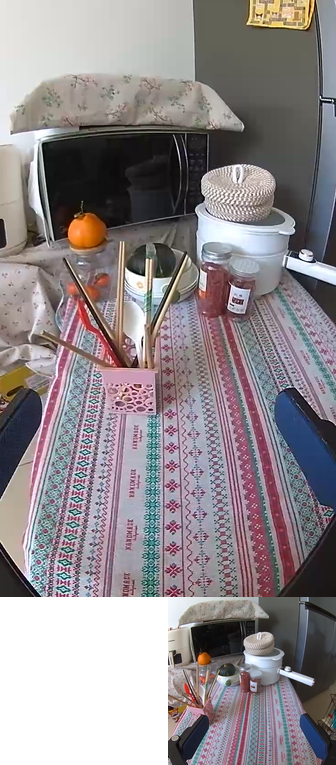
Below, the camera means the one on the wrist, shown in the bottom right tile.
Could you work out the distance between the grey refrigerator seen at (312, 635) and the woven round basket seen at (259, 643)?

~14.9 in

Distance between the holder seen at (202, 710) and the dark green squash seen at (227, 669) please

~12.3 in

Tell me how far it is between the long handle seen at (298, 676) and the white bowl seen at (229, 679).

~14.5 in

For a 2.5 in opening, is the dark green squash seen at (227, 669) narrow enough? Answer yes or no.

No

